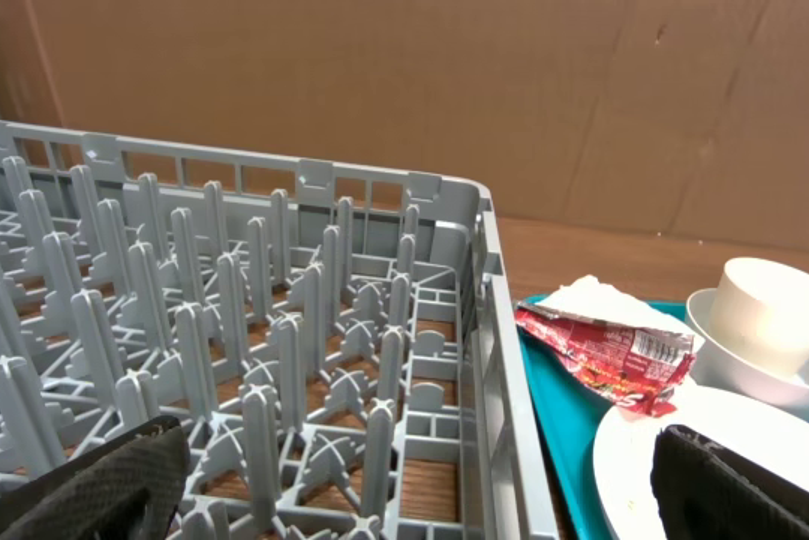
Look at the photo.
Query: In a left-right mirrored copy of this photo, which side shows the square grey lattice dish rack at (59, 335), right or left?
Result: right
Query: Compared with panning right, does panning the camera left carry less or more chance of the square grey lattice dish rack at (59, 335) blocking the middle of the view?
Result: more
